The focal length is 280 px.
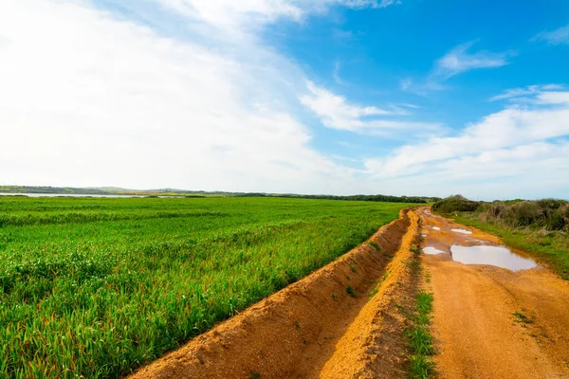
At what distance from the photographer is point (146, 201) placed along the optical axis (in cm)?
5716

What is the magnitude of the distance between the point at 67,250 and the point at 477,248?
21.9 metres

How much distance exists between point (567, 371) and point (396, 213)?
41.0 m

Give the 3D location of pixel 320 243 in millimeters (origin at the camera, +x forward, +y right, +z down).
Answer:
(14039, 1810, 2727)

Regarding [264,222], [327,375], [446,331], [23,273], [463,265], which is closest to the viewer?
[327,375]

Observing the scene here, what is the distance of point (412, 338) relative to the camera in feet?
19.9

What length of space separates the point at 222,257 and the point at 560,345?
956 cm

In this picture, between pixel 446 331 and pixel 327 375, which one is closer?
pixel 327 375

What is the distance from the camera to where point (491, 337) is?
6.13 meters

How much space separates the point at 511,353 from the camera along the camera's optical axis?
5.54 meters

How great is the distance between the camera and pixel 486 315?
23.8 feet

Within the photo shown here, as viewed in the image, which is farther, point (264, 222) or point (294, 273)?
point (264, 222)

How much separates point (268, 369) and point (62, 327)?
12.1 feet

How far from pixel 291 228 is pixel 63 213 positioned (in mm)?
20730

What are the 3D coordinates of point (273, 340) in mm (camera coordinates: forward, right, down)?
(5680, -225, 3115)

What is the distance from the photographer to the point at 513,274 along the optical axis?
11664 mm

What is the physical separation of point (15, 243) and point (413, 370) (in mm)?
16498

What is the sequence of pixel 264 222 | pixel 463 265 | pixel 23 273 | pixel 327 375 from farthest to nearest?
1. pixel 264 222
2. pixel 463 265
3. pixel 23 273
4. pixel 327 375

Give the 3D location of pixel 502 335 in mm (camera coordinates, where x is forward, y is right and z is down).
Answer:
(6227, 4913, 3307)

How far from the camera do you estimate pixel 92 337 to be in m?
4.45

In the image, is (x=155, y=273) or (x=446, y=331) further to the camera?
(x=155, y=273)

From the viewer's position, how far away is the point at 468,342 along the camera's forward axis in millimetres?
5941

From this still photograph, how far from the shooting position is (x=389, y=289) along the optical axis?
8867 mm
